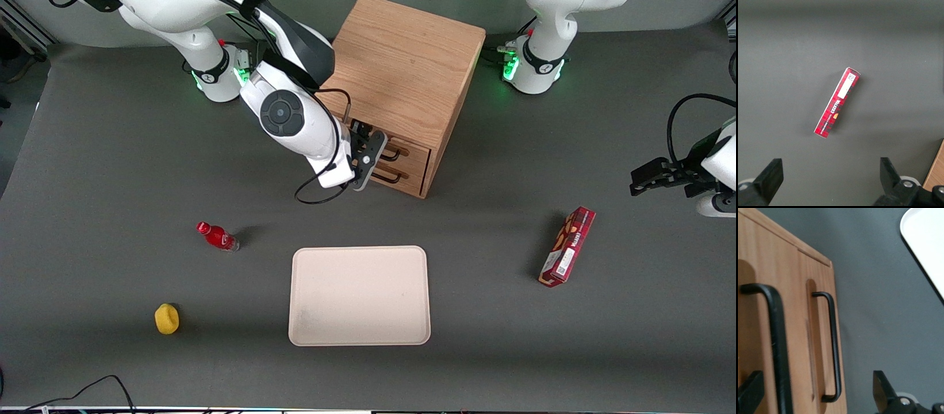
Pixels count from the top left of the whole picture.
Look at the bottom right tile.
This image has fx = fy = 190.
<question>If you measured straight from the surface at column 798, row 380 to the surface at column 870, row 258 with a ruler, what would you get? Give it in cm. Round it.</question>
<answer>28</answer>
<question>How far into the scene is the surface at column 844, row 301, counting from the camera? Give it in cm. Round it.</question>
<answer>41</answer>
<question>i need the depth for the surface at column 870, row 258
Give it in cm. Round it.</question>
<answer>39</answer>
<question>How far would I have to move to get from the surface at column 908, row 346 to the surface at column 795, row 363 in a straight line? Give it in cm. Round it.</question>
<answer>25</answer>
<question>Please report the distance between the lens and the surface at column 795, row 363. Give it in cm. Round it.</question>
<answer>22</answer>
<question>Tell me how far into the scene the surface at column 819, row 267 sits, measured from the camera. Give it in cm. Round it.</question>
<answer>33</answer>
